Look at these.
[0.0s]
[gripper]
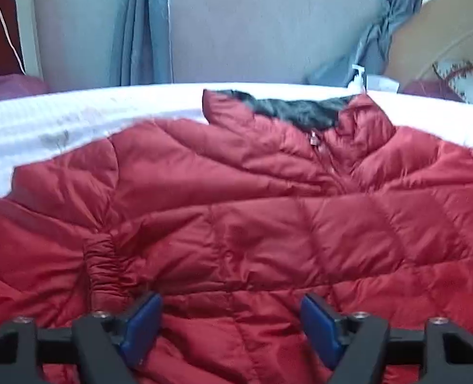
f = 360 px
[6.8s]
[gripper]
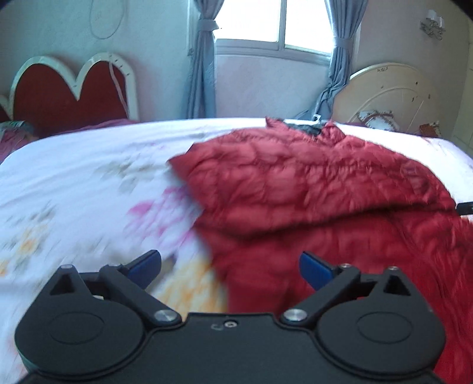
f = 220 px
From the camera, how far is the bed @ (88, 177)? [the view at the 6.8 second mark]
28.1 centimetres
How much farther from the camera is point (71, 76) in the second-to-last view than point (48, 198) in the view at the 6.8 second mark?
92.1 centimetres
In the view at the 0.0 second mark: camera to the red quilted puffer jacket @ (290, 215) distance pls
21.1 centimetres
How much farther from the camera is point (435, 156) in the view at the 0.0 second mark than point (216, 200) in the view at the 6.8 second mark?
7.2 centimetres
